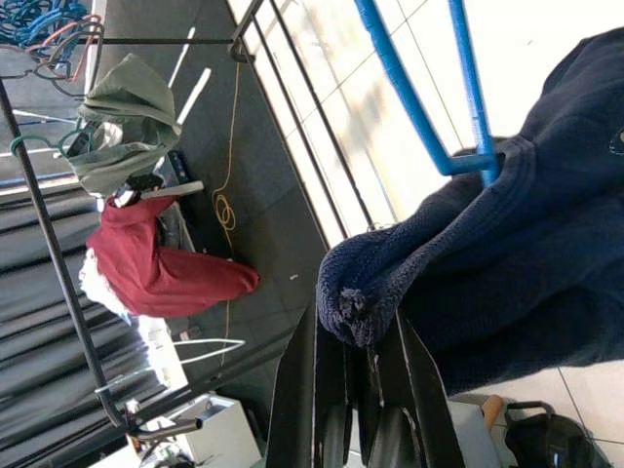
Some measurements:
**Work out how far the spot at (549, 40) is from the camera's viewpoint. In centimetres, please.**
Somewhere near 74.2 centimetres.

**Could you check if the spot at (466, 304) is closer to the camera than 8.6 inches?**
yes

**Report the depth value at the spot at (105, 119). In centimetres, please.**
The camera is 82.9 centimetres from the spot at (105, 119).

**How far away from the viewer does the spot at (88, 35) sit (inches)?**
Maybe 34.7 inches.

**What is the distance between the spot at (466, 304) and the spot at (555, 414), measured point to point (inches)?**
The distance is about 40.4 inches.

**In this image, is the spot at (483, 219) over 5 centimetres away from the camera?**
yes

